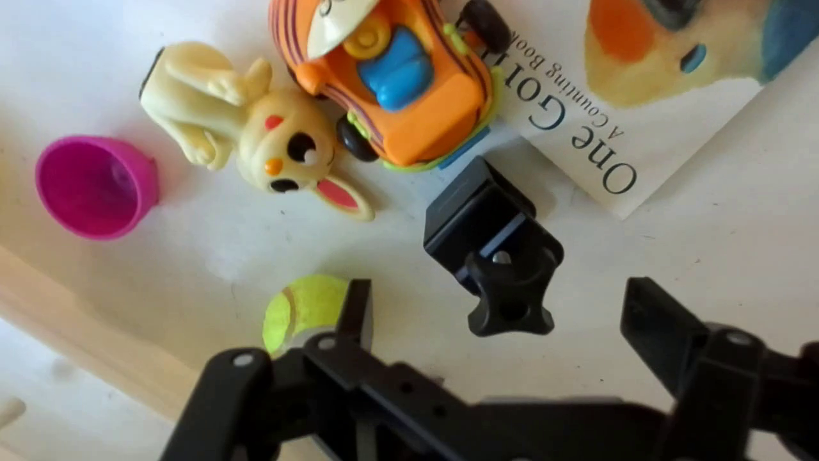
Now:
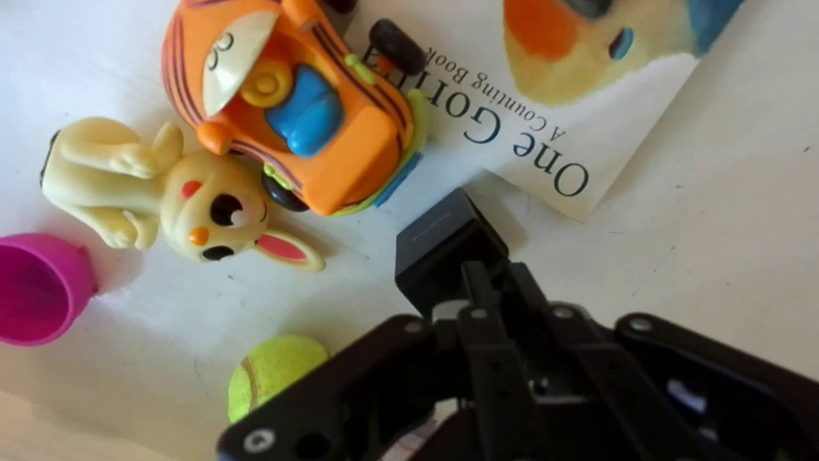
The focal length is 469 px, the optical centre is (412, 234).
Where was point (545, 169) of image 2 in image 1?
[597, 164]
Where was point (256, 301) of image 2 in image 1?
[302, 239]
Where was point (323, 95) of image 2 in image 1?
[416, 56]
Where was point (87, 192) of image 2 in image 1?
[180, 108]
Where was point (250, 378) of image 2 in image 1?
[290, 305]
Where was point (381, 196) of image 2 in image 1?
[447, 160]
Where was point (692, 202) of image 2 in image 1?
[725, 220]
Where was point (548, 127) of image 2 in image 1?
[608, 125]
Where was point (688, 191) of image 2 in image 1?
[724, 209]
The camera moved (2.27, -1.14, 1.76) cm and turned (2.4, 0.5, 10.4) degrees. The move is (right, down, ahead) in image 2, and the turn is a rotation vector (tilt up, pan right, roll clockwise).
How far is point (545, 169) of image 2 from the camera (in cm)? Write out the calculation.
Match in image 1: (597, 164)
Lens distortion: small
Corrected for the turn = (597, 164) rotated by (-2.4, -0.5, -10.4) degrees = (577, 153)
Shift in x = 577 - 545 = 32 px
Pixels from centre = 577 - 412 = 165 px
Depth = (focal length × move right - pixels from centre × move ahead) / shift = (469 × 2.27 - 165 × 1.76) / 32 = (1064.63 - 290.4) / 32 = 774.23 / 32 = 24.2 cm
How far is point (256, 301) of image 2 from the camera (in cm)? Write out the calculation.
Match in image 1: (302, 239)
Lens distortion: small
Corrected for the turn = (302, 239) rotated by (-2.4, -0.5, -10.4) degrees = (302, 279)
Shift in x = 302 - 256 = 46 px
Pixels from centre = 302 - 412 = -110 px
Depth = (focal length × move right - pixels from centre × move ahead) / shift = (469 × 2.27 - (-110) × 1.76) / 46 = (1064.63 - (-193.6)) / 46 = 1258.23 / 46 = 27.4 cm
